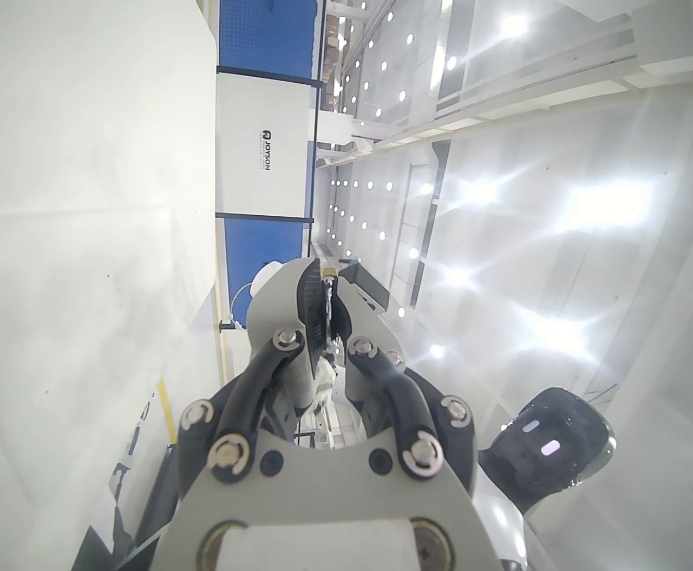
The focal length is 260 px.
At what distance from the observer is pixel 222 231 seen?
2993 mm

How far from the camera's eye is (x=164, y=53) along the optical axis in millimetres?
323

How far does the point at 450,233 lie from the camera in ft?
19.51

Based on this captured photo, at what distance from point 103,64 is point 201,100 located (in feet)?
1.10

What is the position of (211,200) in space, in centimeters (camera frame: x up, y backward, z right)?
(21.7, -65.3, -31.8)

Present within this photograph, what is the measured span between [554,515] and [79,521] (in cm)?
661.4

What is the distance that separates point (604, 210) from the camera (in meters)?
4.00

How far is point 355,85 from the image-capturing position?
7.53 meters

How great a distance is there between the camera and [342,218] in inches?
355.19

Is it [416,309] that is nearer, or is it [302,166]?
[302,166]

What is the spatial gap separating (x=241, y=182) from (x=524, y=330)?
5.32 metres

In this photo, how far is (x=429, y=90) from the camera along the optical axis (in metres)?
5.45

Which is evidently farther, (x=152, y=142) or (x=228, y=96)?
(x=228, y=96)

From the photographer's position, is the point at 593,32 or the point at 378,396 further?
the point at 593,32

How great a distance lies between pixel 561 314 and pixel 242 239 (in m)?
5.75

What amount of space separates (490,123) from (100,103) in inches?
263.14

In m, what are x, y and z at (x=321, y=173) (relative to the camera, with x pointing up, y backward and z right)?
(3.728, -8.613, -0.509)

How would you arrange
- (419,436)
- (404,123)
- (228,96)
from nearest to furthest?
(419,436) → (228,96) → (404,123)

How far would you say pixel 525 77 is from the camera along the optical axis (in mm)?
3939

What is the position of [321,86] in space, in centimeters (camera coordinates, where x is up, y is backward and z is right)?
(199.8, -252.8, -15.4)

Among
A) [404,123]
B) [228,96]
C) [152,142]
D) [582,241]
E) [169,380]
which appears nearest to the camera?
[152,142]

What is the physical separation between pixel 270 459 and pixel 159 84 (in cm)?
46.2

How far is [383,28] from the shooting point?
6.40 metres
